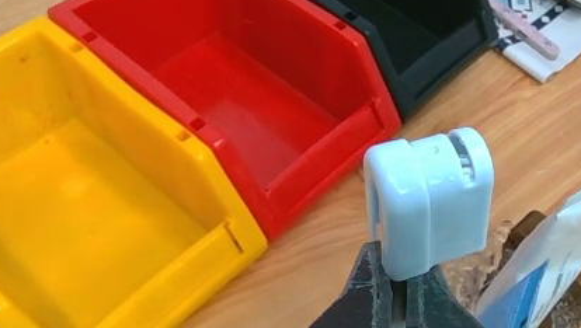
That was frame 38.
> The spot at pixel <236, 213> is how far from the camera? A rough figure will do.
Approximately 334 millimeters
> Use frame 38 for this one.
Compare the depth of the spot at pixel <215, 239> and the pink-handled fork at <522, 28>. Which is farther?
The pink-handled fork at <522, 28>
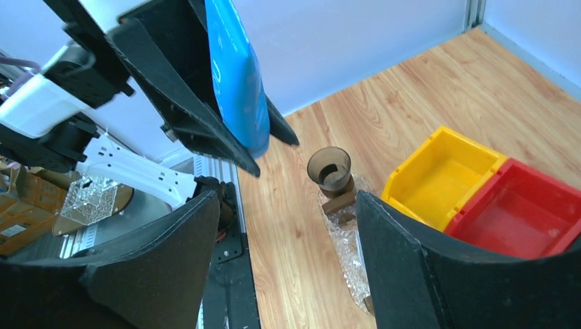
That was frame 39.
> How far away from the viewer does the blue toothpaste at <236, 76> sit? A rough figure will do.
Approximately 127 millimeters
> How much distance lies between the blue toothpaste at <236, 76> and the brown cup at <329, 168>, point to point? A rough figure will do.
Approximately 485 millimeters
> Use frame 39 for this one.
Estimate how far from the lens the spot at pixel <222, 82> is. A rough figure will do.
Approximately 138 millimeters
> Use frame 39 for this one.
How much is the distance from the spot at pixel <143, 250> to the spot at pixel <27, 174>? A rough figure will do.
Approximately 2936 millimeters
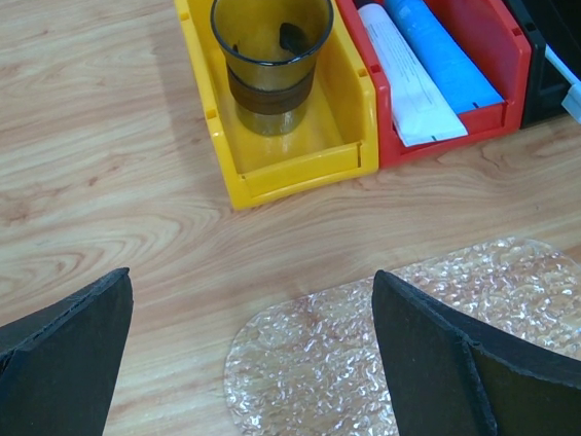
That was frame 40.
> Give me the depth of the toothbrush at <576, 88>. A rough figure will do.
Approximately 359 millimeters
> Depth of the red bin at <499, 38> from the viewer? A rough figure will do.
Approximately 356 millimeters
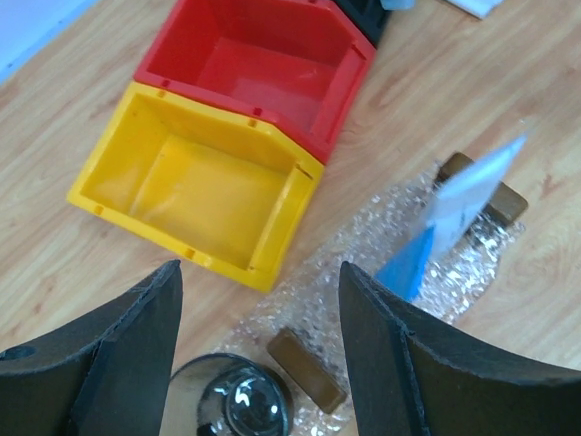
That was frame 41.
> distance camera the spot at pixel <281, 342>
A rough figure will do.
Approximately 287 millimeters
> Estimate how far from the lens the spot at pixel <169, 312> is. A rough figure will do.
Approximately 122 millimeters
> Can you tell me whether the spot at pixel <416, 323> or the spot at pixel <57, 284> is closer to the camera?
The spot at pixel <416, 323>
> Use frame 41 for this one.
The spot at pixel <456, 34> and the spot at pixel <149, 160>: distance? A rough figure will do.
Approximately 322 millimeters
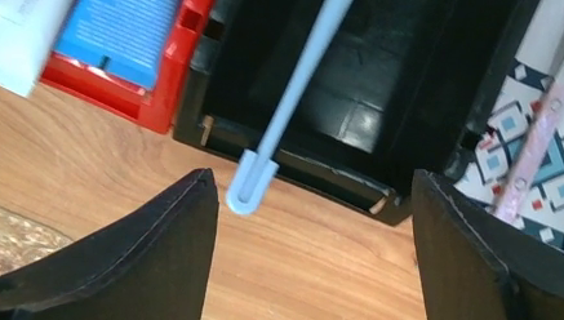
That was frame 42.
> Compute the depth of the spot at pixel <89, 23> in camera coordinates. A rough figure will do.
Approximately 243 millimeters
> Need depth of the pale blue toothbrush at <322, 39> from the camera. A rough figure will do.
Approximately 254 millimeters
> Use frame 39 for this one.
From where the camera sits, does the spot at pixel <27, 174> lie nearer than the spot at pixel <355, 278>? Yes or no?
No
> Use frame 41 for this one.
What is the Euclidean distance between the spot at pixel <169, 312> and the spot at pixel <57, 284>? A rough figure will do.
Approximately 351 millimeters
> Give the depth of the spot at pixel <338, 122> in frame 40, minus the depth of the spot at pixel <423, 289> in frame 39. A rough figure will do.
317 millimeters
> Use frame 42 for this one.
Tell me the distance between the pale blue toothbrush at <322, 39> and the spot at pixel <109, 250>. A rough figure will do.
Approximately 182 millimeters
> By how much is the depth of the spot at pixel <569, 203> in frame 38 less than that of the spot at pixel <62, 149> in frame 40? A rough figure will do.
203 millimeters
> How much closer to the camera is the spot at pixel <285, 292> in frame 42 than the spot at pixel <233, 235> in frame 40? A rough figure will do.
48 millimeters
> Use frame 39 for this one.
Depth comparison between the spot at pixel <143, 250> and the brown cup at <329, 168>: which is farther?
The brown cup at <329, 168>
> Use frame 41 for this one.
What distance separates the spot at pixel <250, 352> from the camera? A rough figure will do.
Approximately 367 millimeters
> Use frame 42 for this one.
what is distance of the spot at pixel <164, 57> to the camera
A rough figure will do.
Approximately 219 millimeters
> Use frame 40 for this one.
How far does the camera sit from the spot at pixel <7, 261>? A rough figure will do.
Approximately 348 millimeters
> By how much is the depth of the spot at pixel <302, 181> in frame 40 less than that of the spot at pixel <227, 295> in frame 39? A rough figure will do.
242 millimeters
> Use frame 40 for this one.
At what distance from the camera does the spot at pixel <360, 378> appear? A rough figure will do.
Approximately 334 millimeters
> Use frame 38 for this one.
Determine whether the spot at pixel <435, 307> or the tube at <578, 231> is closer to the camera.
The spot at pixel <435, 307>
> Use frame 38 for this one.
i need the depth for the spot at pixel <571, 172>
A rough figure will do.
Approximately 409 millimeters
